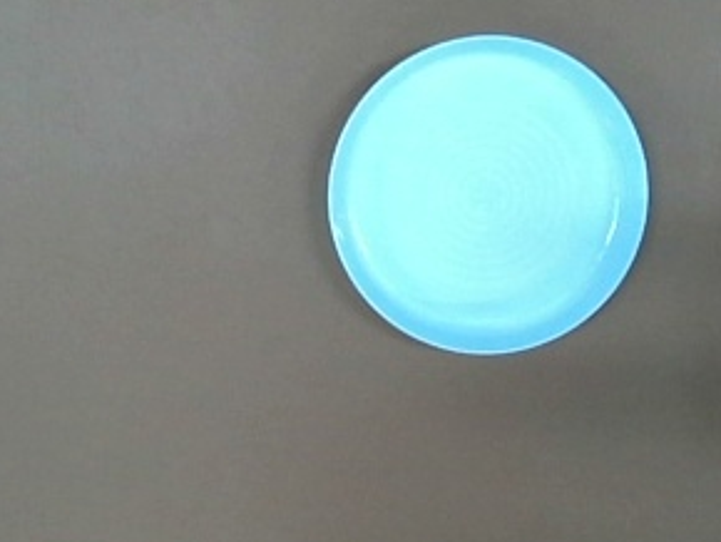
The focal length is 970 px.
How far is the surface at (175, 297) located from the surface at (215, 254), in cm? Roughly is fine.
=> ~4 centimeters.
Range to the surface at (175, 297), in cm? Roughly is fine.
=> ~59 centimeters.
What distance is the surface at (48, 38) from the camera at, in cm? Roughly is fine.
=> ~57 centimeters.
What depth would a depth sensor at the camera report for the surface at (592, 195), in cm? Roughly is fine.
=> ~57 centimeters.
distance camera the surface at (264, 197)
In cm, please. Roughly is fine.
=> ~58 centimeters.
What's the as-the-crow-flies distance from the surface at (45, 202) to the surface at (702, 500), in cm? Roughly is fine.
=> ~45 centimeters.
